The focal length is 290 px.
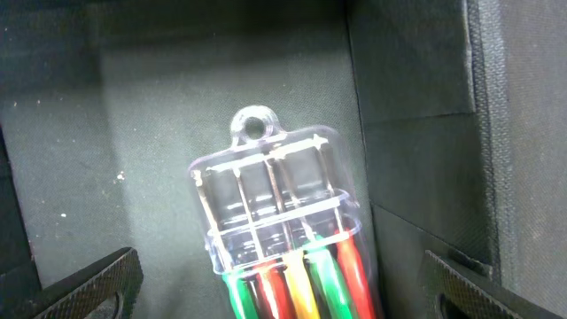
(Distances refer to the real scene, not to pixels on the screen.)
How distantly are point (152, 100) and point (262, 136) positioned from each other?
5.7 cm

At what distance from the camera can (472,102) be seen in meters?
0.072

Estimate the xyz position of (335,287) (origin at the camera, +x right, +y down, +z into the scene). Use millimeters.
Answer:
(26, 61, 135)

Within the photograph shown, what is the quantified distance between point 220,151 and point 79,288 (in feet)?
0.284

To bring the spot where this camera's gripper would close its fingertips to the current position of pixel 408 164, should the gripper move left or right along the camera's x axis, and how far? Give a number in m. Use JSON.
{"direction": "right", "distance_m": 0.048}

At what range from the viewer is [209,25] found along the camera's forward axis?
0.455 ft

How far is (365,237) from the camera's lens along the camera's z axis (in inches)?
5.89

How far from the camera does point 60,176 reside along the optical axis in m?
0.141

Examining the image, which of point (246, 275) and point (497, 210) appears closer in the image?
point (497, 210)

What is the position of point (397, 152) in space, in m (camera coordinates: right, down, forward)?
(0.046, -0.002, 0.113)

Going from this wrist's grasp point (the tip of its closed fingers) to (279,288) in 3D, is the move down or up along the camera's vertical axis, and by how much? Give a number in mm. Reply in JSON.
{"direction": "down", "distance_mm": 27}

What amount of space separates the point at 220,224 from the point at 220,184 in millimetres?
20

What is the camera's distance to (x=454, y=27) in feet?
0.239

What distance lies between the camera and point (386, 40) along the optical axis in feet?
0.351

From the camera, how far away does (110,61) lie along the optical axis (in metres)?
0.138

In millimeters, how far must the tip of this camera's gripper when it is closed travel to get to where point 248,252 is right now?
51

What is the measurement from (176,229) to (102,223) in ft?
0.122

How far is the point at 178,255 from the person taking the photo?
148 millimetres

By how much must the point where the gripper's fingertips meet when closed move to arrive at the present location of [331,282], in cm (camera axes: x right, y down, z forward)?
(2.4, 2.4, 4.1)

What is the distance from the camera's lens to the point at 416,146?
99 millimetres

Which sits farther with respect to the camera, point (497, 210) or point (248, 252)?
point (248, 252)

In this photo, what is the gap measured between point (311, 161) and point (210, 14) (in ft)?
0.286

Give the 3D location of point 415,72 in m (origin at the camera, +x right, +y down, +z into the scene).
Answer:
(0.044, -0.028, 0.093)

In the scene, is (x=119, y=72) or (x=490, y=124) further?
(x=119, y=72)

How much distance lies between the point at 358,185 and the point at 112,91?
131mm
